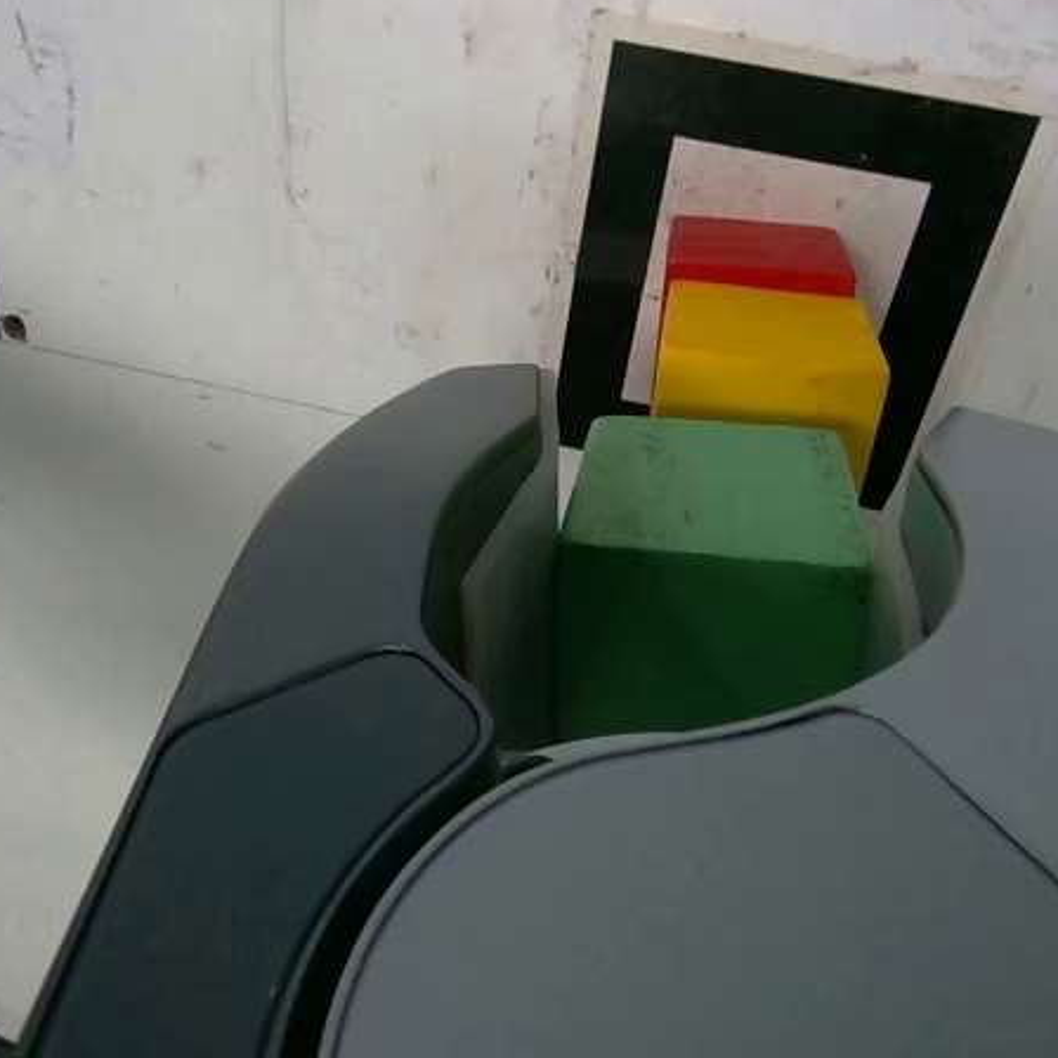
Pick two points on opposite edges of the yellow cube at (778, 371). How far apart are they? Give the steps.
Real size ~ 3.9 cm
Opposite edges: (661, 340), (884, 399)
Apparent size = sqrt((884 - 661)**2 + (399 - 340)**2) = 231 px
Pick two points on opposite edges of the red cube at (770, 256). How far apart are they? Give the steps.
Real size ~ 3.9 cm
Opposite edges: (666, 250), (852, 261)
Apparent size = sqrt((852 - 666)**2 + (261 - 250)**2) = 186 px
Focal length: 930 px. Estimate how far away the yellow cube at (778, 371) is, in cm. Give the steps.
Distance = focal length * real size / apparent size = 930 * 3.9 / 231 = 15.7 cm
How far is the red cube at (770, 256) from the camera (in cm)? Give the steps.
Distance = focal length * real size / apparent size = 930 * 3.9 / 186 = 19.5 cm
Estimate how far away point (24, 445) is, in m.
0.30
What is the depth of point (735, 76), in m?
0.21
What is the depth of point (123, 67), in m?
0.23
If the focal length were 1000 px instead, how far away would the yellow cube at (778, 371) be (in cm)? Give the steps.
Distance = focal length * real size / apparent size = 1000 * 3.9 / 231 = 16.9 cm
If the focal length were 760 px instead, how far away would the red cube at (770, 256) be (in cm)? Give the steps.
Distance = focal length * real size / apparent size = 760 * 3.9 / 186 = 15.9 cm
